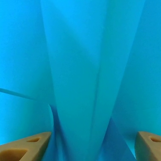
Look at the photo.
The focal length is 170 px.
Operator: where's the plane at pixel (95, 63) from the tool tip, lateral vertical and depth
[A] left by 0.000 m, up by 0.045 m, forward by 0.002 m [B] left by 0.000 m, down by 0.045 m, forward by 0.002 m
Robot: [A] left by 0.000 m, up by 0.045 m, forward by 0.002 m
